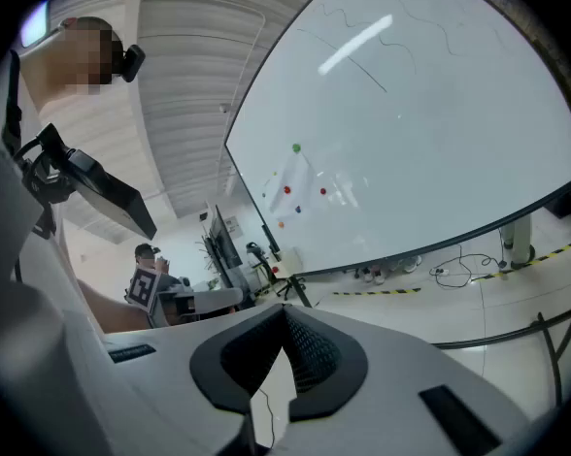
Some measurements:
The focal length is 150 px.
What's the distance from my viewpoint to the surface at (x=183, y=144) (meters)?
around 1.99 metres
What distance is the surface at (x=234, y=176) from the camera at (meters)?
around 3.76 metres
Which one's further back, the surface at (x=184, y=224) or the surface at (x=346, y=300)?
the surface at (x=184, y=224)
the depth at the surface at (x=204, y=119) (meters)?
around 1.81 metres
Depth ordering question: the surface at (x=341, y=221) in front of the surface at (x=227, y=165) relative to the camera?
yep
Compute the norm of the vector from the surface at (x=346, y=300) to the surface at (x=234, y=176). In meters, please.
around 3.80 metres
Can you estimate how far the surface at (x=341, y=221) is from the surface at (x=183, y=144) (meters)?
around 2.78 metres
